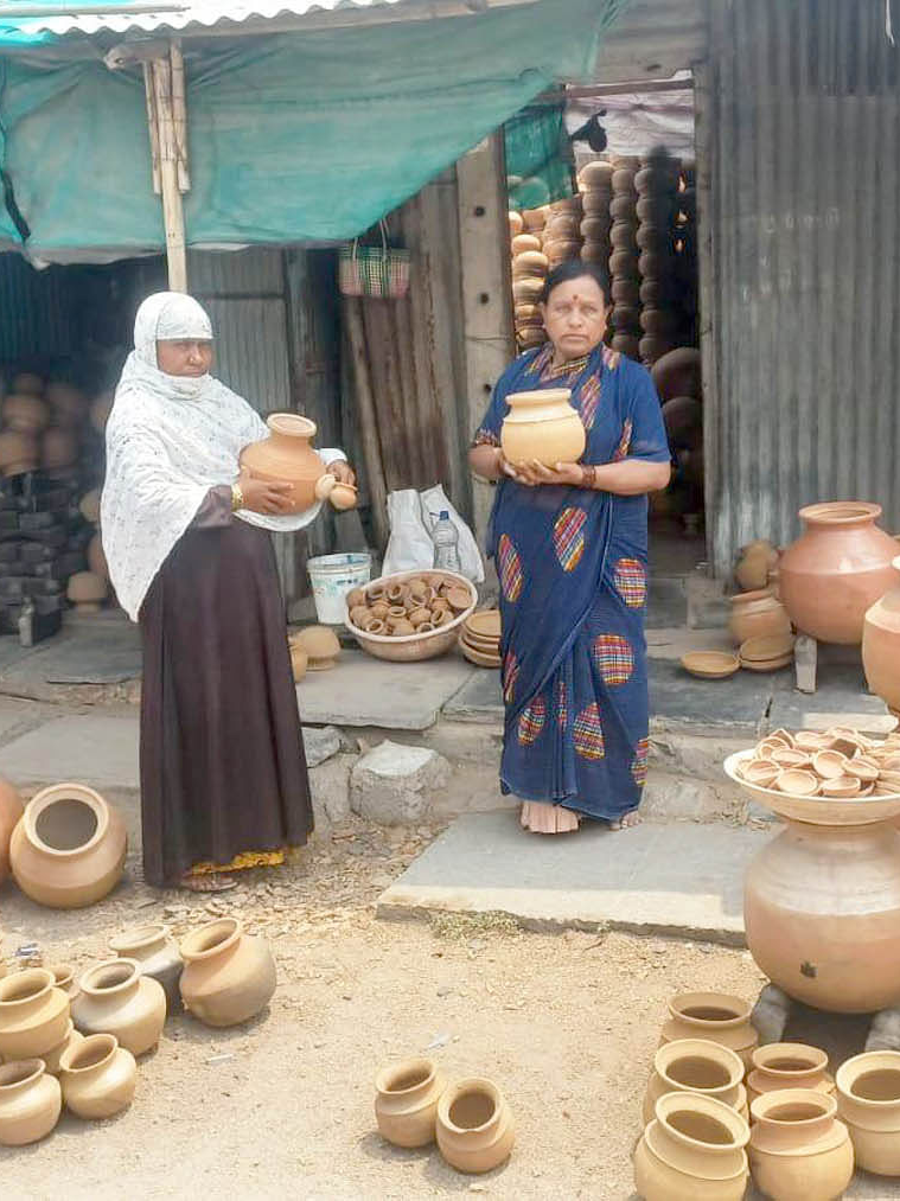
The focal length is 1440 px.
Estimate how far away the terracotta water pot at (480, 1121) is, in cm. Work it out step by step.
Edge pixels: (475, 1078), (475, 1175)
Real size ~ 21.4 cm
Apparent size = 1175 - 1078 = 97 px
Depth = focal length * real size / apparent size = 1440 * 21.4 / 97 = 317.7 cm
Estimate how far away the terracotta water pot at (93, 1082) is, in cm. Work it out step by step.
Edge pixels: (98, 1033), (98, 1120)
Real size ~ 21.0 cm
Apparent size = 1120 - 1033 = 87 px
Depth = focal length * real size / apparent size = 1440 * 21.0 / 87 = 347.6 cm
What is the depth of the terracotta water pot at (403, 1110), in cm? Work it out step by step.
Edge pixels: (407, 1060), (407, 1149)
Real size ~ 20.4 cm
Apparent size = 1149 - 1060 = 89 px
Depth = focal length * real size / apparent size = 1440 * 20.4 / 89 = 330.1 cm
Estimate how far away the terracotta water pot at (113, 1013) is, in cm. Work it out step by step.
Edge pixels: (132, 960), (132, 1053)
Real size ~ 23.7 cm
Apparent size = 1053 - 960 = 93 px
Depth = focal length * real size / apparent size = 1440 * 23.7 / 93 = 367.0 cm
